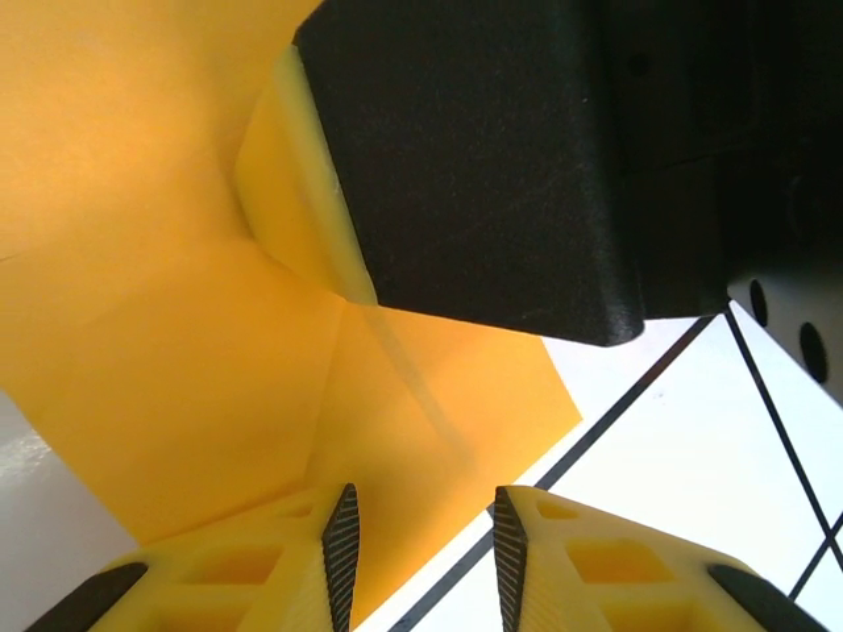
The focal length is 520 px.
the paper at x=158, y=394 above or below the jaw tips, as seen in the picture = above
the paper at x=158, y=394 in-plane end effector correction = left: 4.9 centimeters and up: 1.8 centimeters
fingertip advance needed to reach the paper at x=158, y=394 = 1.0 centimeters
